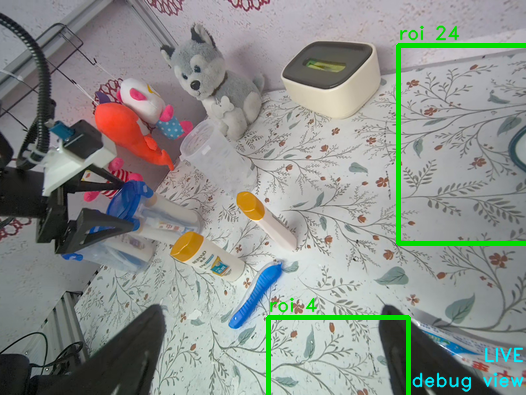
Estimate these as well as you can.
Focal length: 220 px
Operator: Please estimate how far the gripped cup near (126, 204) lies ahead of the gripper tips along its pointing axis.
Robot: Approximately 24.3cm
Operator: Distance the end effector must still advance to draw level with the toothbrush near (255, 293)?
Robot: Approximately 16.1cm
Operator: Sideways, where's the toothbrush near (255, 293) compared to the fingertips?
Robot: Left 2.5cm
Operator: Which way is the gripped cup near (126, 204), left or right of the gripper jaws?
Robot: Left
